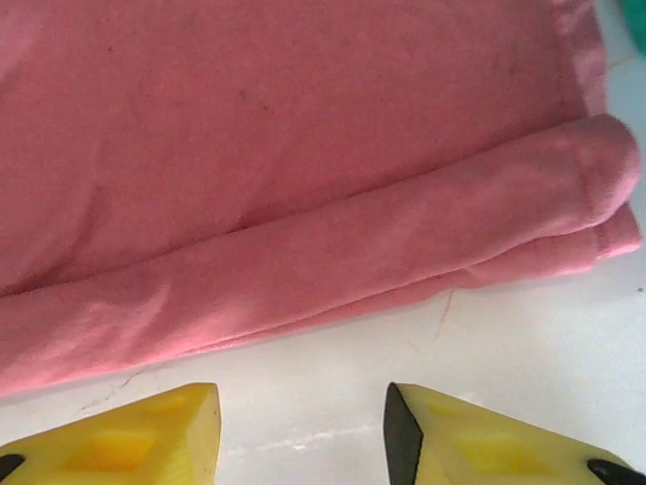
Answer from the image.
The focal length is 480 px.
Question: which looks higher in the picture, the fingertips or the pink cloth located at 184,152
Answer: the pink cloth located at 184,152

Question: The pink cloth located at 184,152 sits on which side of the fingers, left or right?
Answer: left

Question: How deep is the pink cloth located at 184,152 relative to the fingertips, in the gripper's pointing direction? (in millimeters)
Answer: approx. 121 mm

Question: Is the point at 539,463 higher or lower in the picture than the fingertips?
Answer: lower

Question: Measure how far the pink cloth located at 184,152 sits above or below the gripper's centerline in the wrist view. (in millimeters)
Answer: 16 mm up

